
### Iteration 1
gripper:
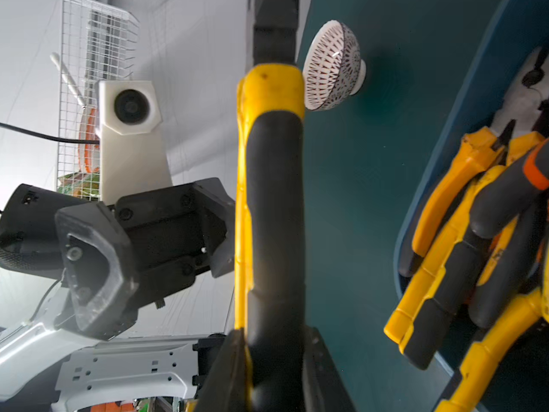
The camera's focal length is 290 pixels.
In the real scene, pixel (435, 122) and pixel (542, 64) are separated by 108 millimeters, point to point.
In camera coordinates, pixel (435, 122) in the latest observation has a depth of 286 millimeters.

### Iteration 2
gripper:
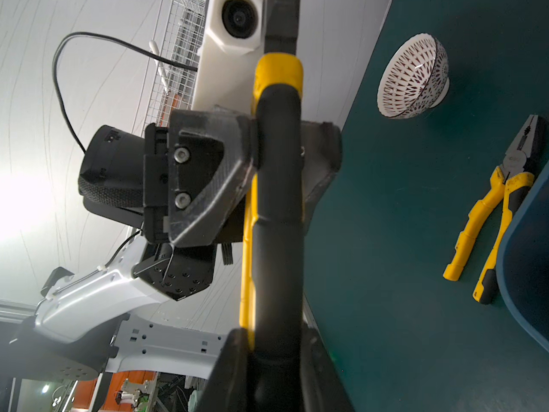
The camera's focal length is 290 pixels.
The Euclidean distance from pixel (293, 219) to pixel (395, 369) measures 379 millimeters.
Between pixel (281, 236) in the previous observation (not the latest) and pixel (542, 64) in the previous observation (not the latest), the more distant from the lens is pixel (542, 64) in the previous observation (not the latest).

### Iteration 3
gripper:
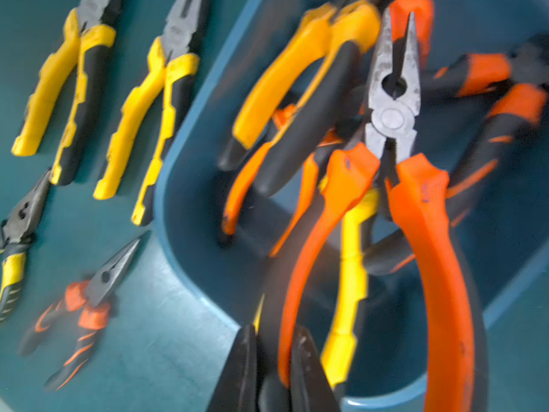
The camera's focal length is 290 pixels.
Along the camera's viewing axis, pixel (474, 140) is 144 millimeters out.
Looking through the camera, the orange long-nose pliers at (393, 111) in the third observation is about 109 millimeters away.
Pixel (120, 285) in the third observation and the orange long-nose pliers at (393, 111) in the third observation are 249 millimeters apart.
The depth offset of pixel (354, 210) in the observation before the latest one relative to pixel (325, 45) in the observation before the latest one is -90 millimeters.
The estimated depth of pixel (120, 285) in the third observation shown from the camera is 253 millimeters.
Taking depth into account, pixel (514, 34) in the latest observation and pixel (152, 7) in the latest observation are 246 millimeters apart.
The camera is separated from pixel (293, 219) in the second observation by 81 millimeters.
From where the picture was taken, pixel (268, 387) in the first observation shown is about 75 millimeters away.
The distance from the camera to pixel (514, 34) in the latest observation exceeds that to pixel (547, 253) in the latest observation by 43 millimeters.
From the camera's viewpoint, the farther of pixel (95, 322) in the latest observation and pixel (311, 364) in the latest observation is pixel (95, 322) in the latest observation.
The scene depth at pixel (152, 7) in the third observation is 214 millimeters.
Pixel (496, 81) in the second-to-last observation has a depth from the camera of 341 millimeters.
